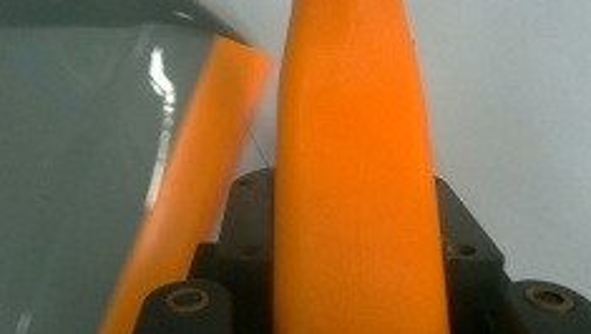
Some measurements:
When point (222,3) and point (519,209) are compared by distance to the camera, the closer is point (519,209).
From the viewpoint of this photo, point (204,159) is 13.1 centimeters away.
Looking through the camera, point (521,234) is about 14.1 centimeters away.
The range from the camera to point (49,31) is 16.3 centimeters.
